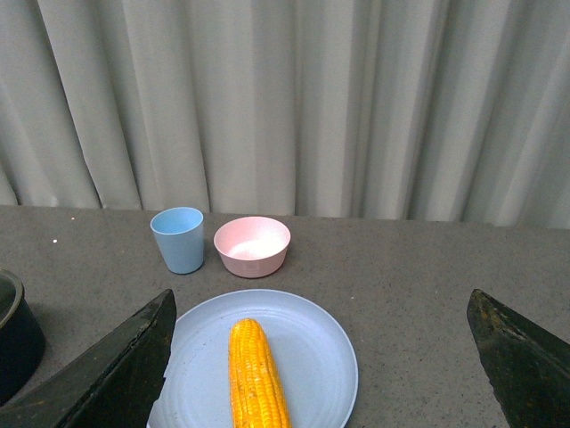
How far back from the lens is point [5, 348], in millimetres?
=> 365 mm
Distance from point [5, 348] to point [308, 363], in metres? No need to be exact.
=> 0.32 m
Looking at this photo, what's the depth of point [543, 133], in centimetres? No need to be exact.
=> 58 cm
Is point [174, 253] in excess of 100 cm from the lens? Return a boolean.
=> False
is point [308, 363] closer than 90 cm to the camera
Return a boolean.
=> True
